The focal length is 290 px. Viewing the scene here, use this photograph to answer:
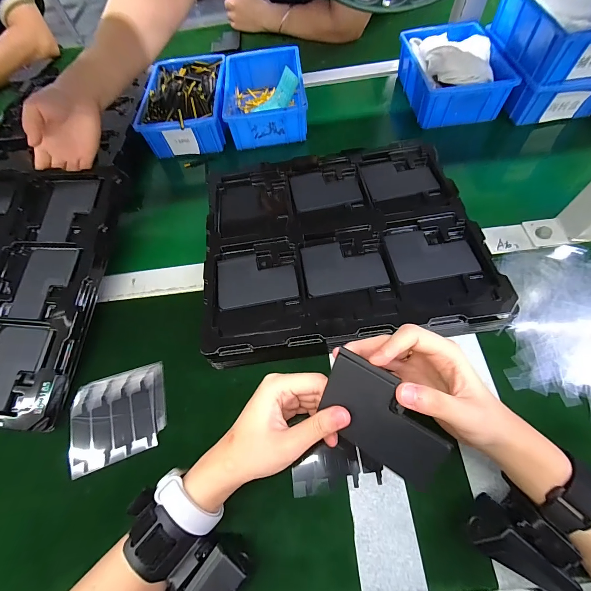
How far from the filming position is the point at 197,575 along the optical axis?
21.6 centimetres

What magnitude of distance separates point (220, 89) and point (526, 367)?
60.3 cm

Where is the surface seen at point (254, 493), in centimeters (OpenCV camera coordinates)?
(-3.8, 18.2, 27.1)

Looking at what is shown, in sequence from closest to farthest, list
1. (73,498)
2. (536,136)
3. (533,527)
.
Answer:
1. (533,527)
2. (73,498)
3. (536,136)

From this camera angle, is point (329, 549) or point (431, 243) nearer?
point (329, 549)

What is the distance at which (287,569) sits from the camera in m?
0.244

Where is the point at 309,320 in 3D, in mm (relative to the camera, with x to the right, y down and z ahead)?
(14, 27, 311)

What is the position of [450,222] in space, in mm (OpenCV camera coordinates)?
(185, -87, 350)

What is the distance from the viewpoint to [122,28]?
43.5 centimetres

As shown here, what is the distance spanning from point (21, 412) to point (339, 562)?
0.346 m

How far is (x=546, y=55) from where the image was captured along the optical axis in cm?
41.3

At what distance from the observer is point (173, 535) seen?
21.7 cm

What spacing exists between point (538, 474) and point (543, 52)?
54.1cm

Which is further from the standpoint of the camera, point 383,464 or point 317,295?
point 317,295

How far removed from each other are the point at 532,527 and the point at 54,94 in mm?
670

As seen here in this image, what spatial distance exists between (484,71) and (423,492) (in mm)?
595

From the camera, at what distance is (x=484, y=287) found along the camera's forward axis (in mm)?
306

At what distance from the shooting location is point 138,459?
0.953 feet

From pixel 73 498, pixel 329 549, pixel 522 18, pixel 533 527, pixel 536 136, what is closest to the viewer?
pixel 533 527

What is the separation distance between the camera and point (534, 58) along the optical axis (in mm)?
432

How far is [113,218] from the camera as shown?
384 mm

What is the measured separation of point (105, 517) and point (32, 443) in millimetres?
106

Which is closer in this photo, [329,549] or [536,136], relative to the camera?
[329,549]
